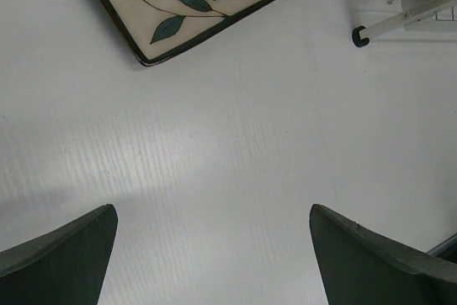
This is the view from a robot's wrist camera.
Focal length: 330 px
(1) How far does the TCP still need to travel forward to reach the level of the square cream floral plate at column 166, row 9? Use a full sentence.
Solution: Moving straight along its axis, the tool tip reaches the level of the square cream floral plate at column 166, row 9 after 18.4 centimeters.
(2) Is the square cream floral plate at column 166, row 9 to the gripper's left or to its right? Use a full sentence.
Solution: Relative to my fingers, the square cream floral plate at column 166, row 9 is on my left.
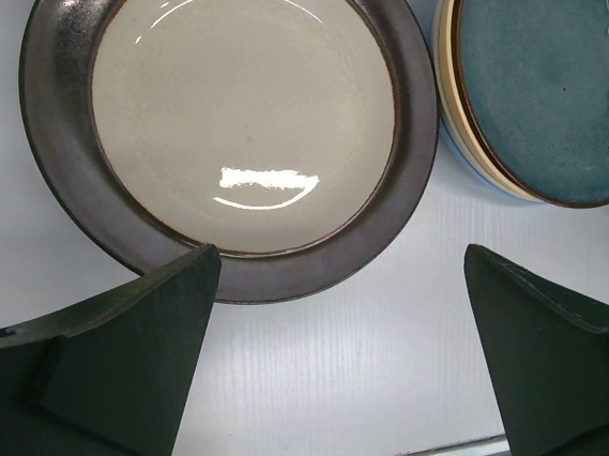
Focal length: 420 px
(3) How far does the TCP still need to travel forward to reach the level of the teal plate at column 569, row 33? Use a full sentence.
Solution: Moving straight along its axis, the tool tip reaches the level of the teal plate at column 569, row 33 after 21.5 centimeters.
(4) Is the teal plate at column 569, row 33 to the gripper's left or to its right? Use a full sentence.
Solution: Relative to my fingers, the teal plate at column 569, row 33 is on my right.
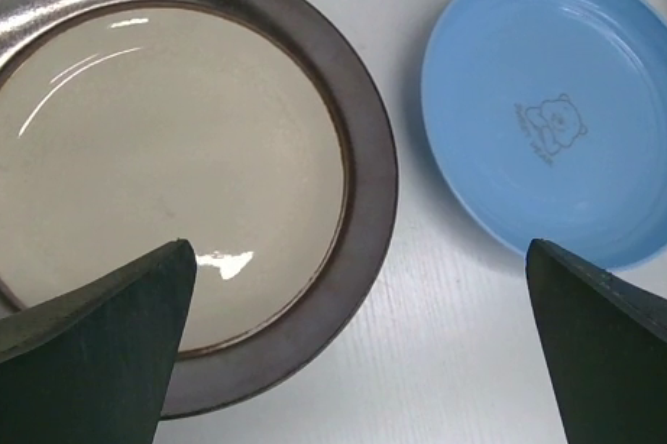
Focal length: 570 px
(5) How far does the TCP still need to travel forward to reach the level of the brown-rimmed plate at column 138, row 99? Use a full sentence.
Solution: Moving straight along its axis, the tool tip reaches the level of the brown-rimmed plate at column 138, row 99 after 13.3 centimeters.
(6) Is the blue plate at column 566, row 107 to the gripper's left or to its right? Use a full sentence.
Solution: Relative to my fingers, the blue plate at column 566, row 107 is on my right.
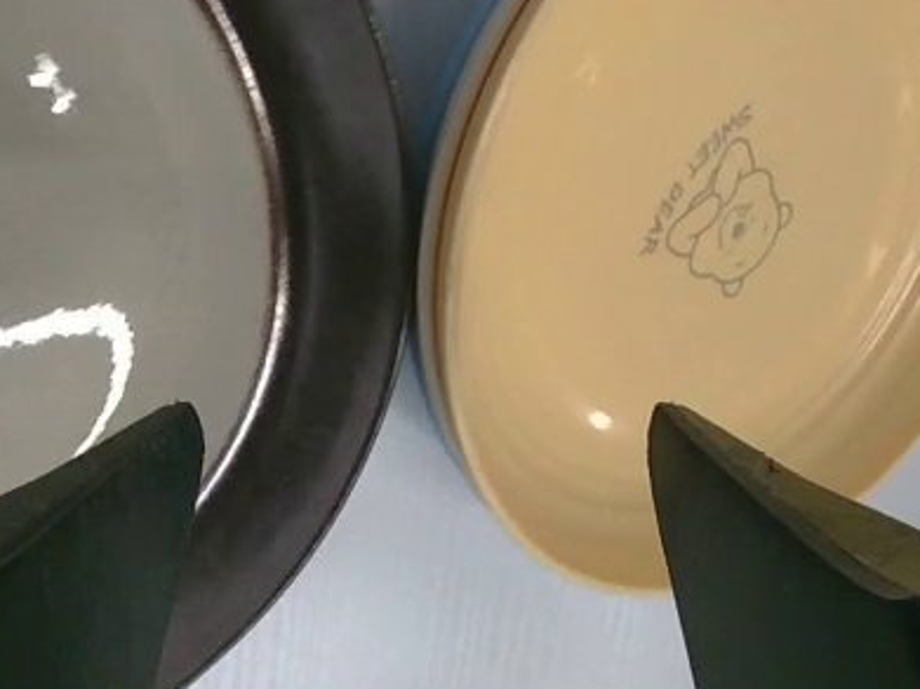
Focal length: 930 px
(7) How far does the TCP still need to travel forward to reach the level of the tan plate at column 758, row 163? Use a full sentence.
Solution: Moving straight along its axis, the tool tip reaches the level of the tan plate at column 758, row 163 after 9.9 centimeters.
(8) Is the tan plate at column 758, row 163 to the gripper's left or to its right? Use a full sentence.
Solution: Relative to my fingers, the tan plate at column 758, row 163 is on my right.
